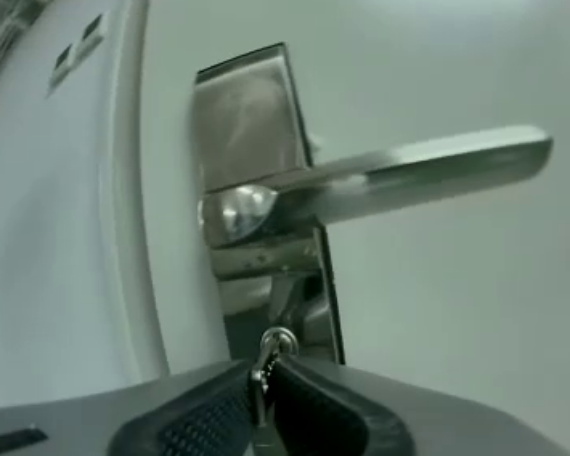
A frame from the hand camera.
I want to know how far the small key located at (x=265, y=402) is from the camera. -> 9.7 centimetres
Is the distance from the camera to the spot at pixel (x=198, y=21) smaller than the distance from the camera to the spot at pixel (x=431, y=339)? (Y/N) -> N
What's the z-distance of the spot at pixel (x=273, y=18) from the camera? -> 16.2 centimetres
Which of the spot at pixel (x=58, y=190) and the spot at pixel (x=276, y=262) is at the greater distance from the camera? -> the spot at pixel (x=58, y=190)
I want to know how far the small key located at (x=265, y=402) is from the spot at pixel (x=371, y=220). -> 11.5 centimetres
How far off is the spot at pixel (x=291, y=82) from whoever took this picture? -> 14.9 centimetres
